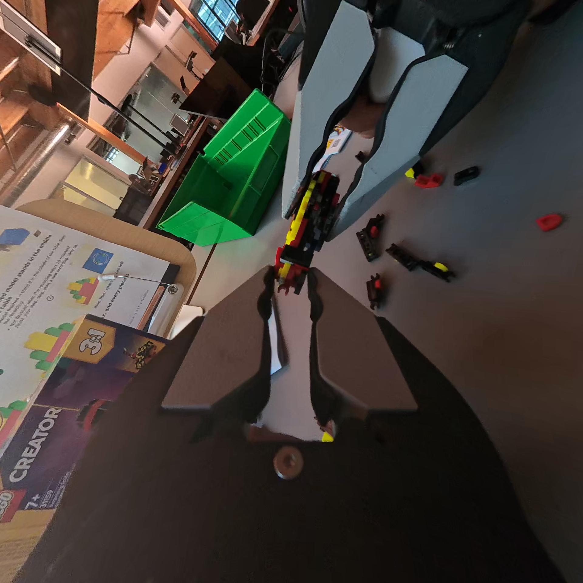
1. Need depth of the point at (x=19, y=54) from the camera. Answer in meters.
3.825 m
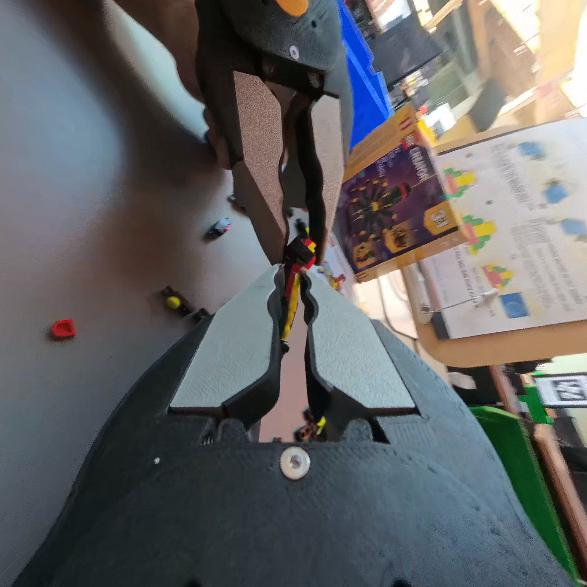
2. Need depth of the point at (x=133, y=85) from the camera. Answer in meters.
0.186 m
